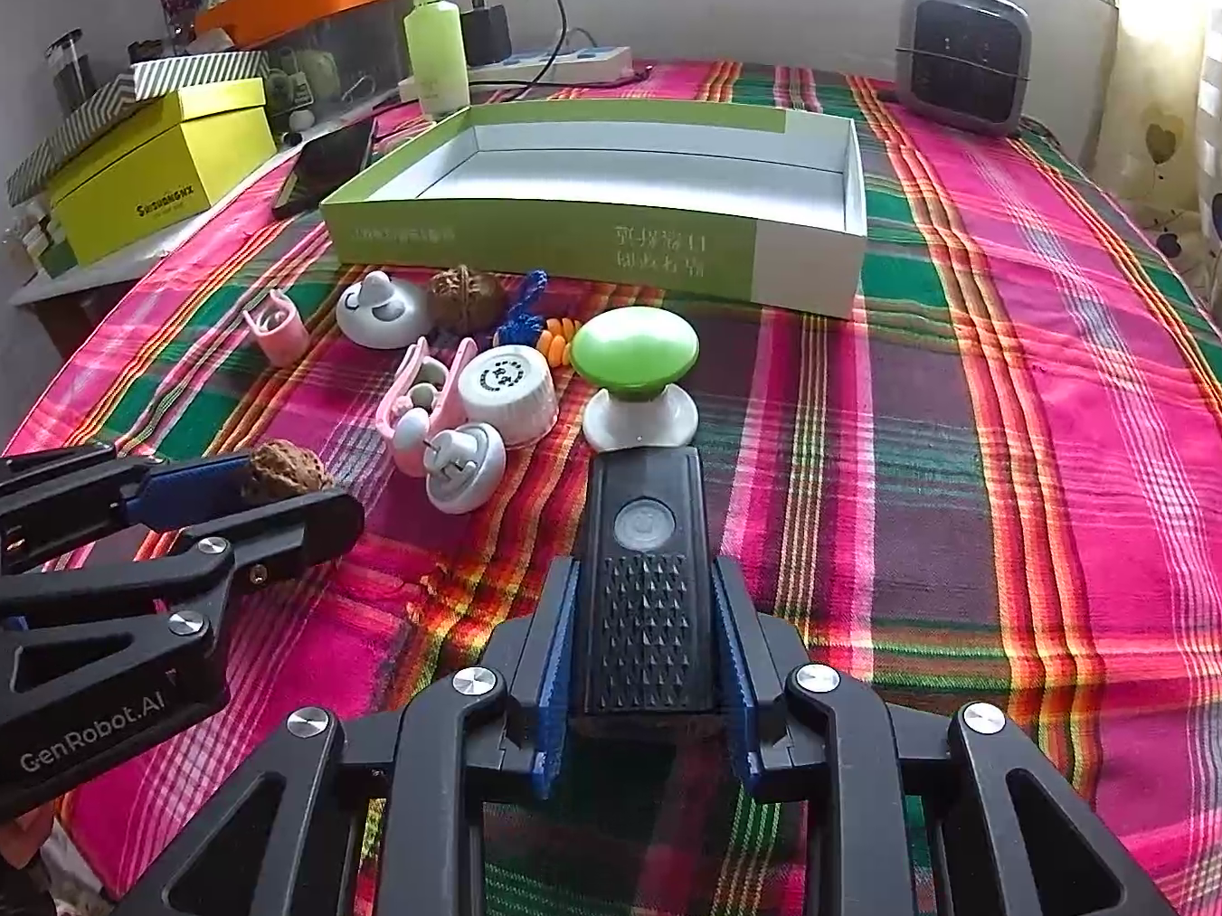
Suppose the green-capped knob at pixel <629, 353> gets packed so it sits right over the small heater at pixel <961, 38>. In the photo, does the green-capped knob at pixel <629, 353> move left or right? Right.
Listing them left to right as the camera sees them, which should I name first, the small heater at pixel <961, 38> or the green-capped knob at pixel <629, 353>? The green-capped knob.
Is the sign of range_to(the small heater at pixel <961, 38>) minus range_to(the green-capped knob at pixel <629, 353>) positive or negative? Positive.
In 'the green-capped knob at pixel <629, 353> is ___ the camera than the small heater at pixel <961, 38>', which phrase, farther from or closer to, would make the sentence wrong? Farther from.
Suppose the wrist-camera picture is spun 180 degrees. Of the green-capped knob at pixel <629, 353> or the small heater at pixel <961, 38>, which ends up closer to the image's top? The green-capped knob.
